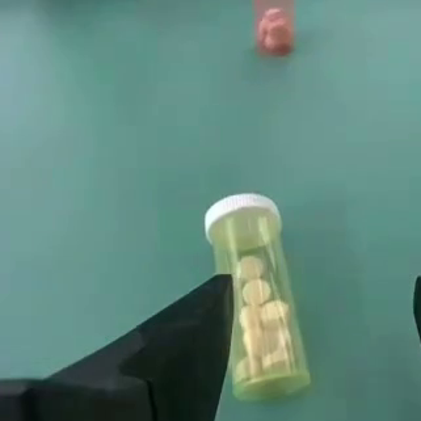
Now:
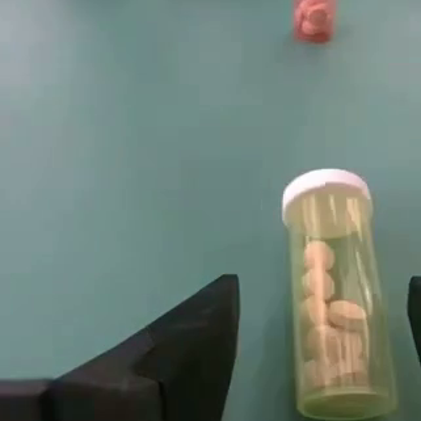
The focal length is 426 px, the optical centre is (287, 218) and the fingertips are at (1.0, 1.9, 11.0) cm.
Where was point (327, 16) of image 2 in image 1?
[287, 30]
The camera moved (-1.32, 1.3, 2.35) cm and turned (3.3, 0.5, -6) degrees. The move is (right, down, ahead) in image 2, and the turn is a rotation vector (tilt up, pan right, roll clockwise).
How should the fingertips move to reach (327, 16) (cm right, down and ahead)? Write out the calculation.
Same point in image 1: (287, 30)
Lens distortion: small
Corrected for the turn = (287, 30) rotated by (-3.3, -0.5, 6) degrees = (301, 59)
Disparity in y = 59 − 16 = 43 px
Pixels from centre = 59 − 218 = -159 px
Depth = (focal length × move down − pixels from centre × move ahead) / disparity = (426 × 1.3 − (-159) × 2.35) / 43 = (553.8 − (-373.65)) / 43 = 927.45 / 43 = 21.6 cm
Right of the camera = (x − centre x) × depth / focal length = (327 − 287) × 21.6 / 426 = 2.0 cm
Down from the camera = (y − centre y) × depth / focal length = (16 − 218) × 21.6 / 426 = -10.2 cm
Offset = (right, down, depth) − fingertips = (2.0, -10.2, 21.6) − (1.0, 1.9, 11.0) = (1.0, -12.1, 10.6) cm
Is that point where the fingertips would close? no
